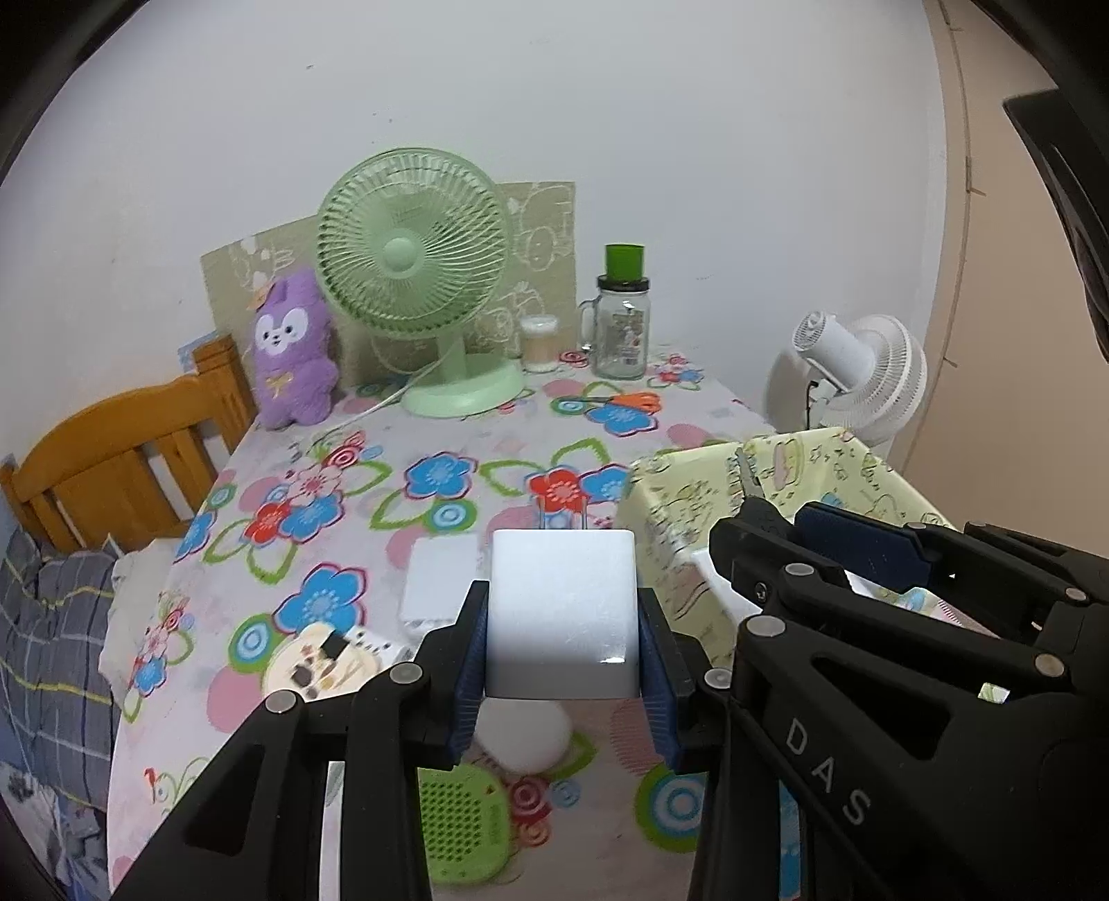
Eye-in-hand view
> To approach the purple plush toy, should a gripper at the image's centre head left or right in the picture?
left
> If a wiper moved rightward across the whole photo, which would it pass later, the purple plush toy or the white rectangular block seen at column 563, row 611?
the white rectangular block
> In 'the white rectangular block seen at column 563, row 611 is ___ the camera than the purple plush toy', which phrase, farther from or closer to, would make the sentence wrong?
farther from
